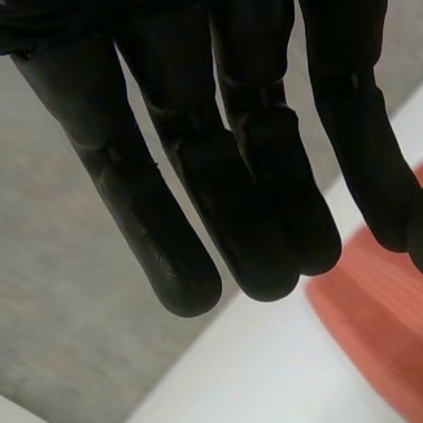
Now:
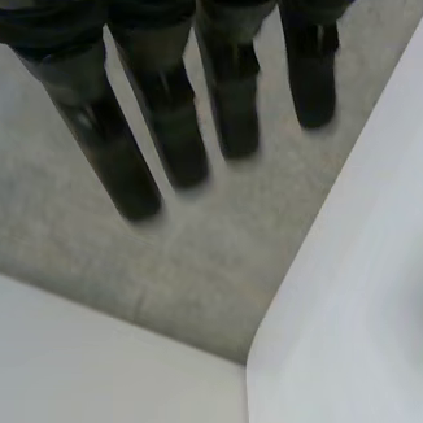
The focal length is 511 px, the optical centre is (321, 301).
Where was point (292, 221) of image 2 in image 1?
[178, 337]
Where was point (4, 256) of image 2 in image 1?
out of view
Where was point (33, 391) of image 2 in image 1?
out of view
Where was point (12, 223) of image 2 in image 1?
out of view
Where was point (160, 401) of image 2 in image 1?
out of view
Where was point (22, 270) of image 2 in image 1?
out of view
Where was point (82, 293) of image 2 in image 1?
out of view
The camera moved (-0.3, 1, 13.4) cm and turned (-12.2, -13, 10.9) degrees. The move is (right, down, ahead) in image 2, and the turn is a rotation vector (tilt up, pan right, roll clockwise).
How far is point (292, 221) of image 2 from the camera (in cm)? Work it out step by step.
Match in image 1: (178, 337)
Lens distortion: small
Without the rotation = (178, 337) rotated by (12.2, 13, -10.9) degrees = (296, 243)
Disparity in y = 243 - 221 = 22 px
Pixels from centre = 243 - 301 = -58 px
Depth = (focal length * move down - pixels from centre * move ahead) / disparity = (511 * 1 - (-58) * 13.4) / 22 = (511 - (-777.2)) / 22 = 1288.2 / 22 = 58.6 cm
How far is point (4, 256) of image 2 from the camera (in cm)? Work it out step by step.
Match in image 1: out of view, so can't triangulate
Depth ≈ 53.8 cm
